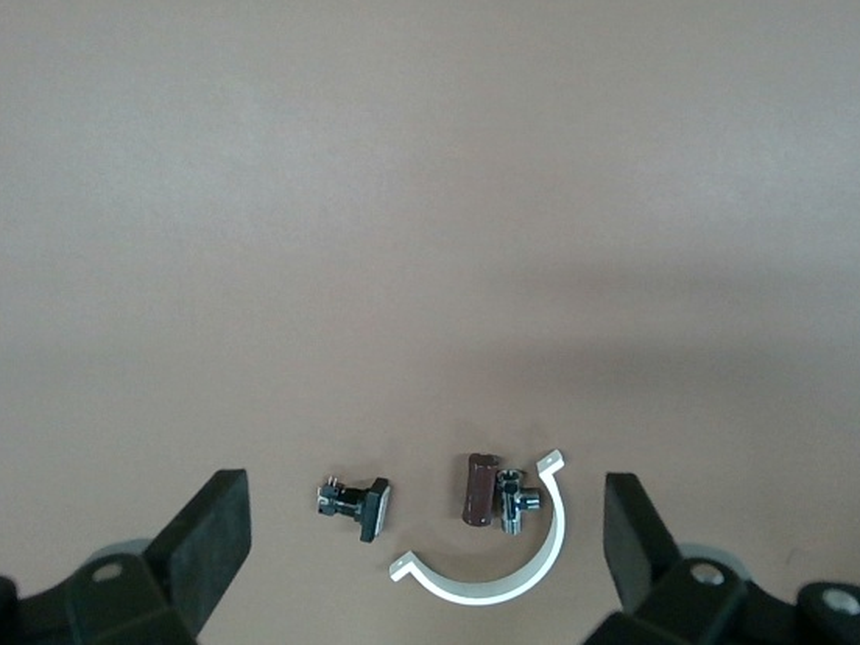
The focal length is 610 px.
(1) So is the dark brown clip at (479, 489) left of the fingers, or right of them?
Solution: Right.
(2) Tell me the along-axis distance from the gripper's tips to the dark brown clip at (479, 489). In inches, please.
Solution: About 15.1 in.
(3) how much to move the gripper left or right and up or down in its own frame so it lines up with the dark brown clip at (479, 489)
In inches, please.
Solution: 0.9 in right, 6.7 in down.
